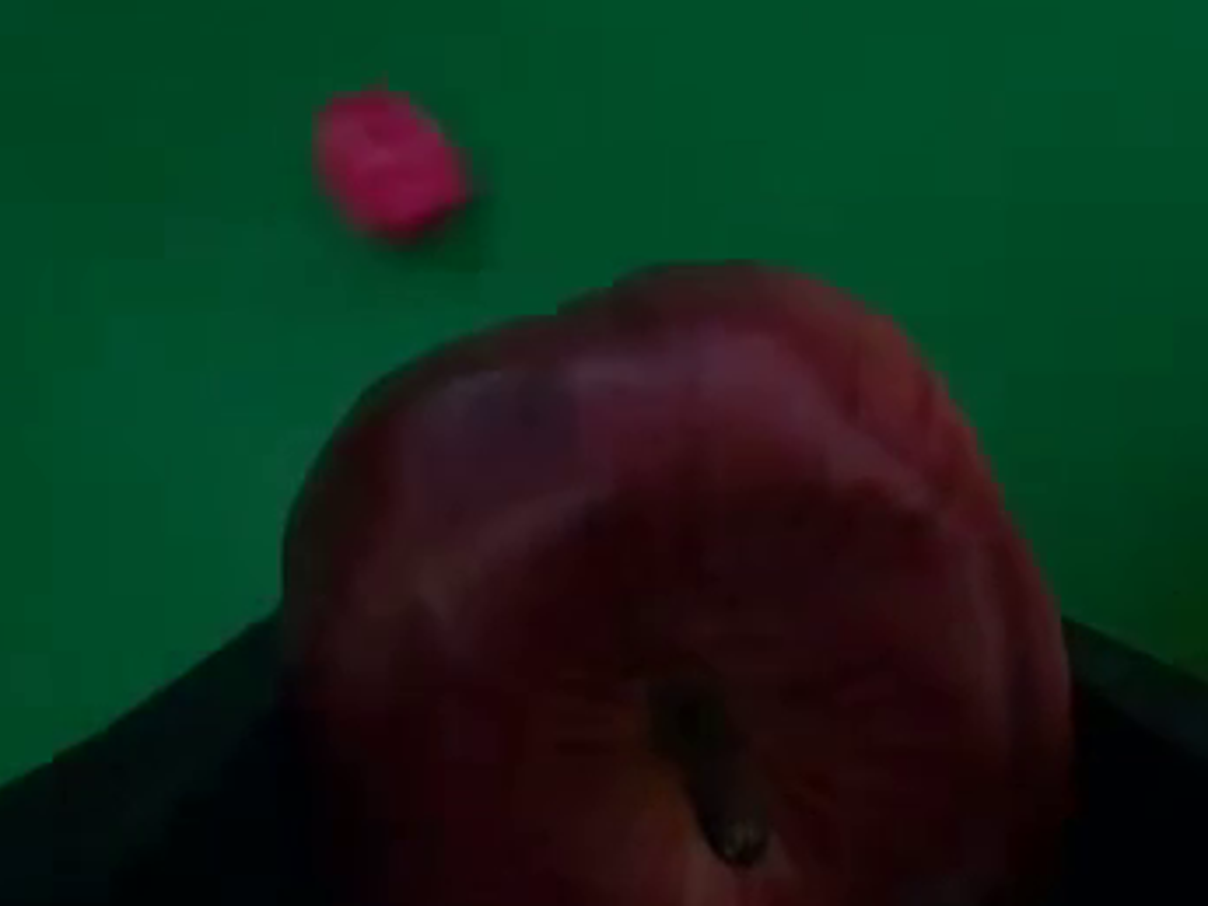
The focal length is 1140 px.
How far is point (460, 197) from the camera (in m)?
0.24
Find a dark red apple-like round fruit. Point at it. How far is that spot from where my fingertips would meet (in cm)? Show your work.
Where the fingertips would meet: at (676, 641), depth ≈ 10.9 cm
Dark red apple-like round fruit: at (677, 634), depth ≈ 7.7 cm
Forward = object depth - fingertip depth = 7.7 - 10.9 = -3.2 cm
Right of the fingertips ≈ -0.3 cm
Down from the fingertips ≈ -0.6 cm
Straight-line distance = sqrt(forward^2 + right^2 + down^2) = sqrt((-3.2)^2 + (-0.3)^2 + (-0.6)^2) = 3.3 cm
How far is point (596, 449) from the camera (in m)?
0.08
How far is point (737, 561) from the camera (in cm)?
7.6
